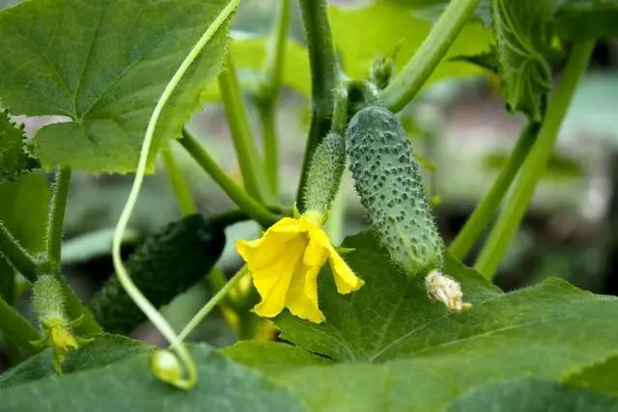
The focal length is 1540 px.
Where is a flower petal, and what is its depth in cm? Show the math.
Position in the image: (277, 274)
Edges: (260, 315), (295, 235)
Size in pixels = √((295 − 260)² + (315 − 235)²) = 87 px
Real size ≈ 3.5 cm
Depth = focal length × real size / size in pixels = 1540 × 3.5 / 87 = 62.0 cm
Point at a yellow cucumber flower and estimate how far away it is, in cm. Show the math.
Position in the image: (294, 266)
Edges: (260, 237), (349, 292)
Size in pixels = √((349 − 260)² + (292 − 237)²) = 105 px
Real size ≈ 4.1 cm
Depth = focal length × real size / size in pixels = 1540 × 4.1 / 105 = 60.1 cm
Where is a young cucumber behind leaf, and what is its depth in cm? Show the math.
Position in the image: (393, 189)
Edges: (364, 108), (424, 274)
Size in pixels = √((424 − 364)² + (274 − 108)²) = 177 px
Real size ≈ 7.1 cm
Depth = focal length × real size / size in pixels = 1540 × 7.1 / 177 = 61.8 cm
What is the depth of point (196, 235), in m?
0.77
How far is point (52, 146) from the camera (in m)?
0.60
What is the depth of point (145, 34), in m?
0.62
